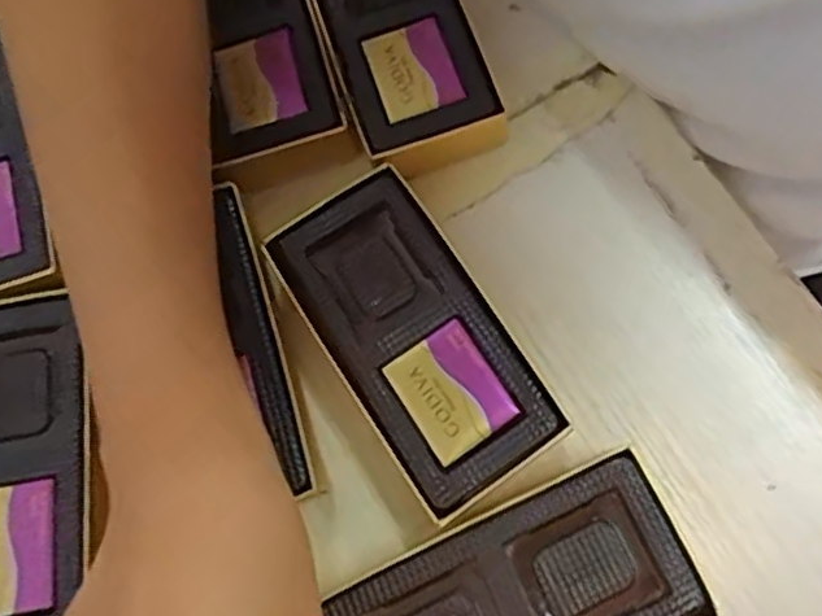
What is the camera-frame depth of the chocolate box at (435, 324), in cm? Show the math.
Edges: (321, 202), (504, 477)
Real span parallel to the image plane ~ 12.1 cm
Span in the image = sqrt((504 - 321)**2 + (477 - 202)**2) = 330 px
Focal length ~ 790 px
Distance from the camera = focal length * real span / span in the image = 790 * 12.1 / 330 = 29.0 cm
